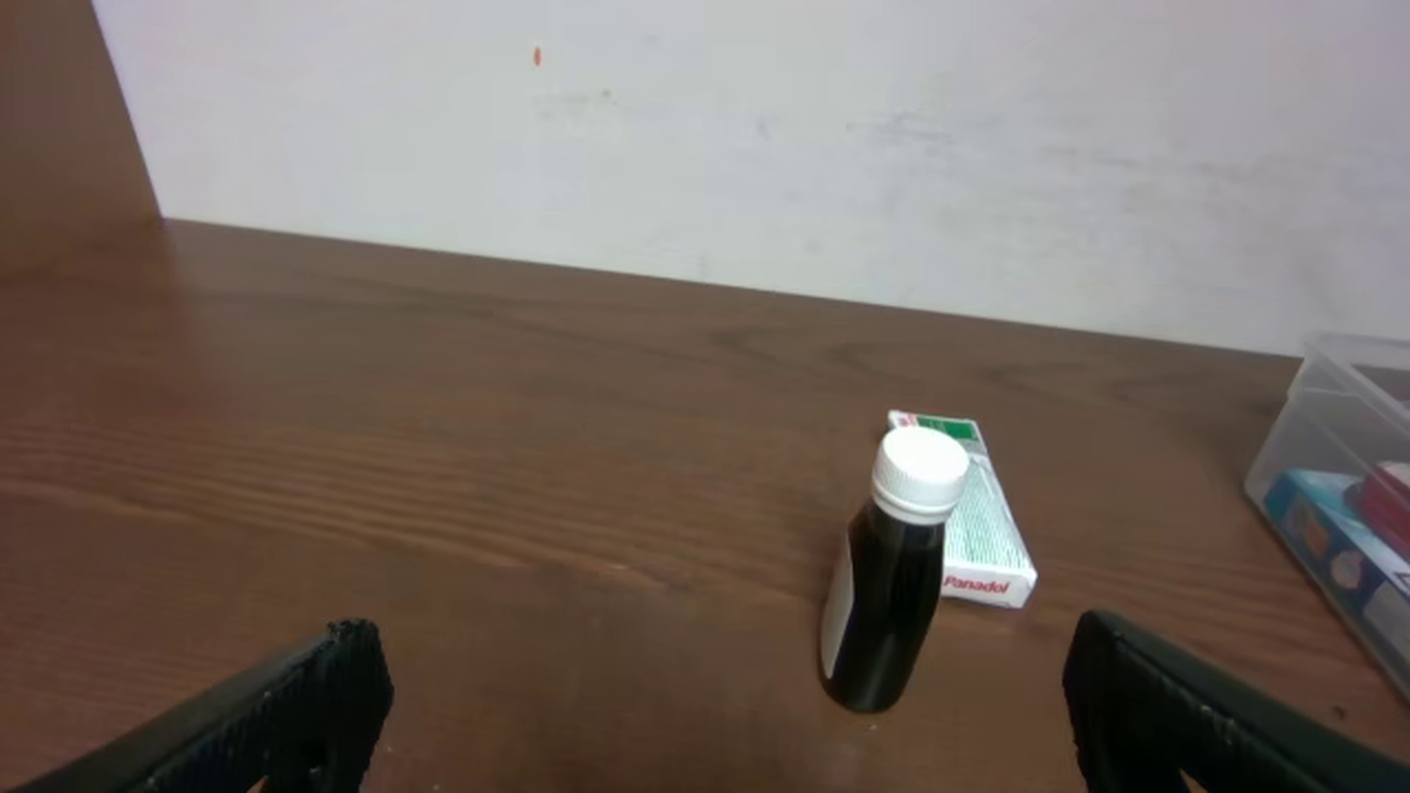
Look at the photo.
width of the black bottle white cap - 0.029 metres
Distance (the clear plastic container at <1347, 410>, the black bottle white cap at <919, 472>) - 0.281 metres
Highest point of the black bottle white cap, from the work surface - 0.113 metres
